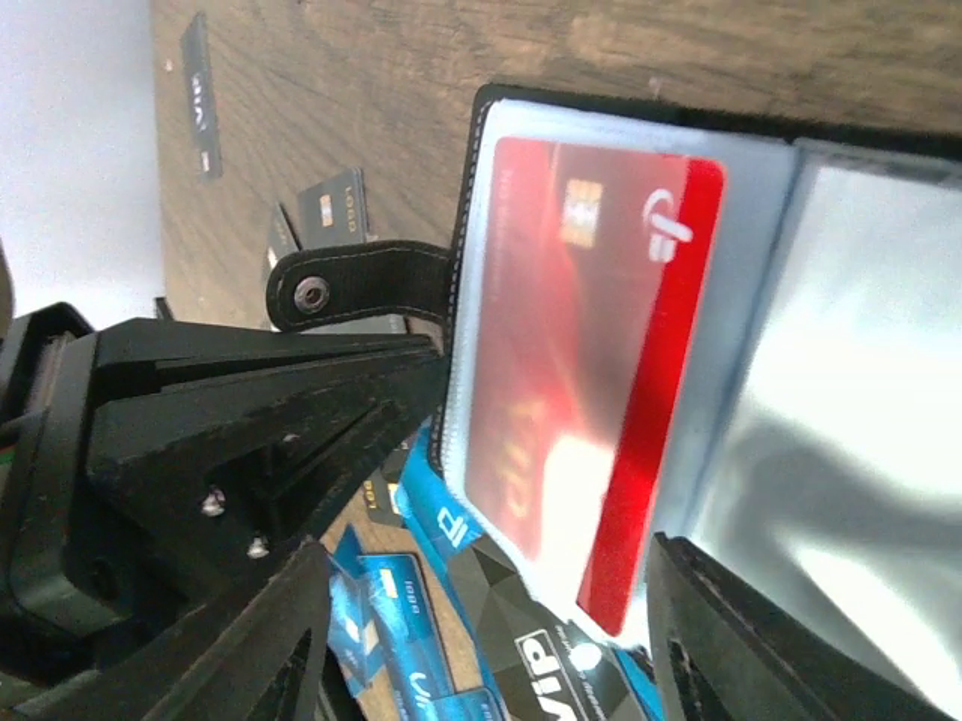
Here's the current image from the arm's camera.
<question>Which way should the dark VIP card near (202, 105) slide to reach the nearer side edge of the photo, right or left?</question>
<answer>left</answer>
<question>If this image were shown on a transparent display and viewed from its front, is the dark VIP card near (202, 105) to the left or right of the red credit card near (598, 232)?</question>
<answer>left</answer>
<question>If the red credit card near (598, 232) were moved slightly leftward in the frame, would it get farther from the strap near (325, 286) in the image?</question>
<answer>no</answer>
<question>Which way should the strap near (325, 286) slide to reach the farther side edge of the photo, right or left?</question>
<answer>right</answer>
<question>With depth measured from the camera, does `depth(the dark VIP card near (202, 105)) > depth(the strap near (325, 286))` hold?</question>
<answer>yes</answer>
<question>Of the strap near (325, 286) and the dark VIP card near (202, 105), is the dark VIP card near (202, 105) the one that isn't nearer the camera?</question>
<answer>yes</answer>
